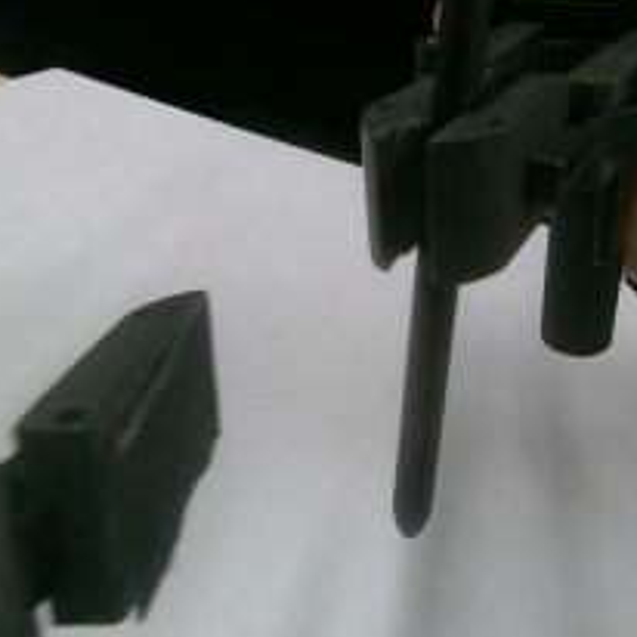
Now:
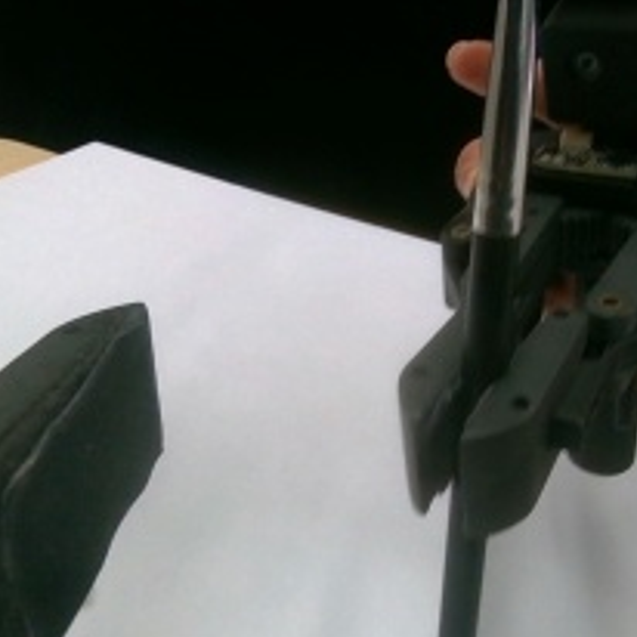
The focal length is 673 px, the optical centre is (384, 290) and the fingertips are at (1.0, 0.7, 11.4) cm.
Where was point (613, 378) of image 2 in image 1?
[594, 157]
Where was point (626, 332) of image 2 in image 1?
[609, 106]
